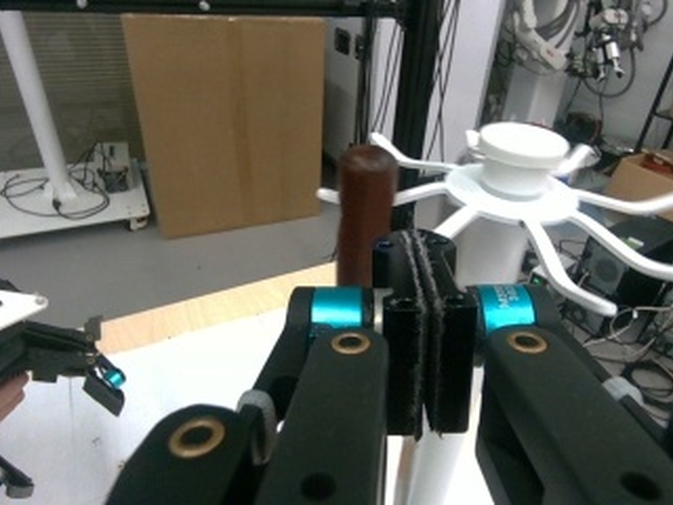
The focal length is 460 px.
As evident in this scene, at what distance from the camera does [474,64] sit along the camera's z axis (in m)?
2.26

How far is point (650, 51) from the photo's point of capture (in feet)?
8.67

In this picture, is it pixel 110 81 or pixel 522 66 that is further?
pixel 522 66

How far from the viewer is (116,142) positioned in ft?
7.84

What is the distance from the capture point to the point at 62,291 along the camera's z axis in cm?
170.7

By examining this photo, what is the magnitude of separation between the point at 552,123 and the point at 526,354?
3.31m

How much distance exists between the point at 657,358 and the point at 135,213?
6.932ft

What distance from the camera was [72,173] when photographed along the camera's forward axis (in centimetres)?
226.6

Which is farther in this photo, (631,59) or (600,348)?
(631,59)

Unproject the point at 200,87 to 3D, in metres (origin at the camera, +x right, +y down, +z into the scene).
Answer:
(-0.509, -0.624, 1.752)

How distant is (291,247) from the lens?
79.31 inches

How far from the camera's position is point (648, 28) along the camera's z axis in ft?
8.59

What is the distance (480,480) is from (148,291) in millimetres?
1503

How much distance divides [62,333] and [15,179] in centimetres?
229.5

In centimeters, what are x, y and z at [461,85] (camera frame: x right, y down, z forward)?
(64.4, -85.8, 230.6)

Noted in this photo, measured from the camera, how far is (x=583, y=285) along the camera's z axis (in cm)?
159.8

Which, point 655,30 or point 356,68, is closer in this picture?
point 356,68

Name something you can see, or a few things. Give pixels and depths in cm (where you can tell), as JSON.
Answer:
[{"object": "dark brown handle", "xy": [366, 211]}, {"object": "cardboard box", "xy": [226, 116], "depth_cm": 184.6}]
